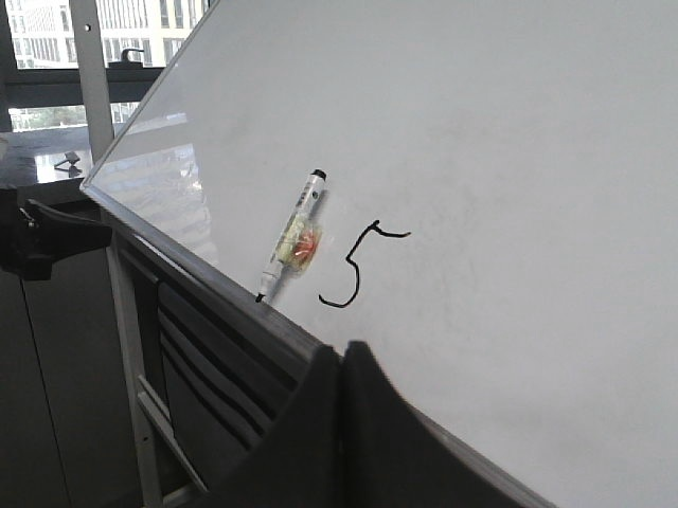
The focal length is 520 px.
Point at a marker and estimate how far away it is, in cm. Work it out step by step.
Location: (281, 256)
Endpoints: (258, 302), (321, 172)
Apparent span = sqrt((321 - 258)^2 + (302 - 172)^2) = 144 px
Physical span: about 13.3 cm
Depth = focal length * physical span / apparent span = 520 * 13.3 / 144 = 48.0 cm
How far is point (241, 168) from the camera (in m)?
0.608
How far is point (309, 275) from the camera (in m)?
0.452
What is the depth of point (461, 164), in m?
0.407
